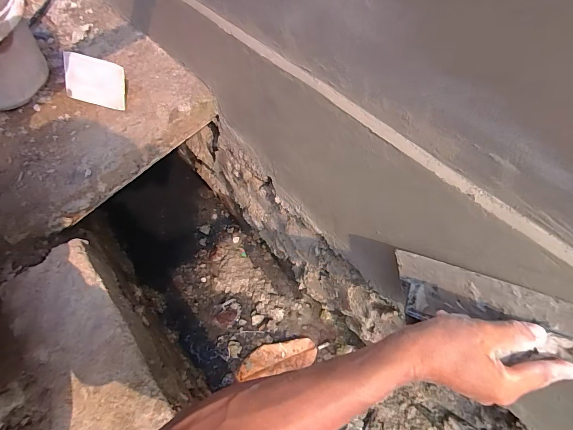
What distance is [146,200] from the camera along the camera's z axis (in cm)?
105.6

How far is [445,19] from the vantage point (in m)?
0.26

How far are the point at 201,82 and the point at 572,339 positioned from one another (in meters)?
0.65

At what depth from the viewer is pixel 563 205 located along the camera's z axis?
25.7 centimetres

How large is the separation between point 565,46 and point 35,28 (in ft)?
3.32

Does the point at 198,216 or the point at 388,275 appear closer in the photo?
the point at 388,275

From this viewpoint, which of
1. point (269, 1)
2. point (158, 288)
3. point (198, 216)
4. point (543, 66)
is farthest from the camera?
point (198, 216)

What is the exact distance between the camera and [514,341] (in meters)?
0.28

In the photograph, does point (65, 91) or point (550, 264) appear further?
point (65, 91)

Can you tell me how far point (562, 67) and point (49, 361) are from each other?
0.64 m

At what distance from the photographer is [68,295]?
0.50 meters

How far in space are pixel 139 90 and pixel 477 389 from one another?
0.71 meters

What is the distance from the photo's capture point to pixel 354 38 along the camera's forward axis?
331 mm

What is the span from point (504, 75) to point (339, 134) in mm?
182

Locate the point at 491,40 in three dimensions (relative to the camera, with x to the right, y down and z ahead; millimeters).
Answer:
(150, -127, 240)

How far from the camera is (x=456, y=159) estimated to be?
1.012 ft

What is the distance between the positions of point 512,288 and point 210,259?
787 mm

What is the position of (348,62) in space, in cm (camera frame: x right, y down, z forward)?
(6.7, -16.4, 35.3)

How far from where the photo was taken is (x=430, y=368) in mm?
282

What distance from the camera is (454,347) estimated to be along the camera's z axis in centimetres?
27.8

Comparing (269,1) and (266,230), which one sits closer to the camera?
(269,1)

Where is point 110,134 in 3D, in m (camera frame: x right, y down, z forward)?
(-0.328, -0.150, 0.611)

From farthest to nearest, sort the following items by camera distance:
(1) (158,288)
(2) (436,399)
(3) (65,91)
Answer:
(1) (158,288), (3) (65,91), (2) (436,399)
